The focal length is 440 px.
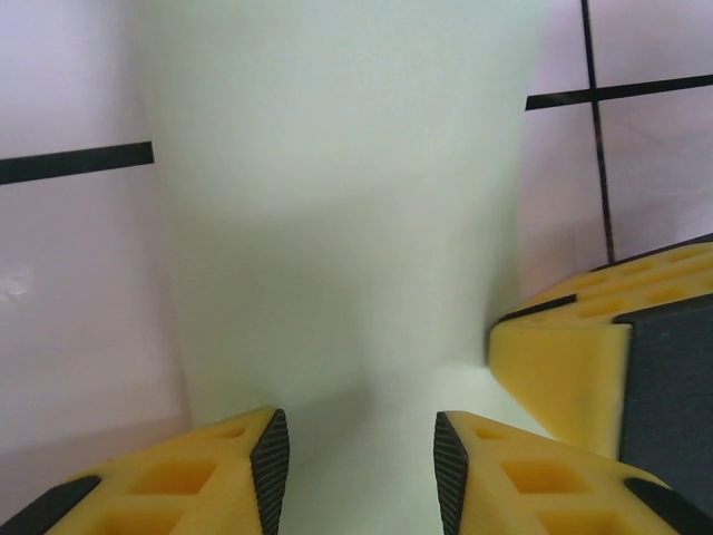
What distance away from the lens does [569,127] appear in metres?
0.133

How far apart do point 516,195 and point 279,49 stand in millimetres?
74

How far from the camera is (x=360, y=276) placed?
0.333 ft

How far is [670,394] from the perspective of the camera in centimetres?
8.4

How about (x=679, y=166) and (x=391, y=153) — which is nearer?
(x=391, y=153)

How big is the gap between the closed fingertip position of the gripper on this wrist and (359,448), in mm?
15

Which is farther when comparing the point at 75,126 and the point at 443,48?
the point at 443,48

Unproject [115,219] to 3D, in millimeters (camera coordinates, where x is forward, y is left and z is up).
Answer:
(79, 43, 9)

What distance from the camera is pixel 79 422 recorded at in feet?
0.256

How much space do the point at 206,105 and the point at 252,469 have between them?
0.066 m

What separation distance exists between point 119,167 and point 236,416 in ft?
0.168

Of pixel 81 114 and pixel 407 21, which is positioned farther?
pixel 407 21

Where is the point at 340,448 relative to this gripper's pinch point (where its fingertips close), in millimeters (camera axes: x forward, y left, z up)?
(9, 5, -8)

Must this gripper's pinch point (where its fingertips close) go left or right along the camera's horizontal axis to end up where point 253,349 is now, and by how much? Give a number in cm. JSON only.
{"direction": "left", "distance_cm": 2.2}

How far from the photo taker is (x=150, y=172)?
8.1 cm

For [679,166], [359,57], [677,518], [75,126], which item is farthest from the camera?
[679,166]

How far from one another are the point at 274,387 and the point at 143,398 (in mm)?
26

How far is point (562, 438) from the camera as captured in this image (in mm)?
100

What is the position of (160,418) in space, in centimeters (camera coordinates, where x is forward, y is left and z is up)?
(8.4, 3.7, -2.9)

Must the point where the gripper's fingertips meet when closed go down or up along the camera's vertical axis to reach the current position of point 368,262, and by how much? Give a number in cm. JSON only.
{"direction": "up", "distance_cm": 3.6}

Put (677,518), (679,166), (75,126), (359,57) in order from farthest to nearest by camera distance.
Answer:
(679,166), (359,57), (75,126), (677,518)

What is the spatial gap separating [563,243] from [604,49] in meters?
0.064

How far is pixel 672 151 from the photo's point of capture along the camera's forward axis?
160 millimetres

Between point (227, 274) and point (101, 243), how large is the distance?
0.075 feet

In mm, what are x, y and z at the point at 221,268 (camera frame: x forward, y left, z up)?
(87, 26, 0)

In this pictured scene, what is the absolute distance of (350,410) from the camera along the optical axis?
0.104m

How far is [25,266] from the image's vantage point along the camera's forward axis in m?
0.073
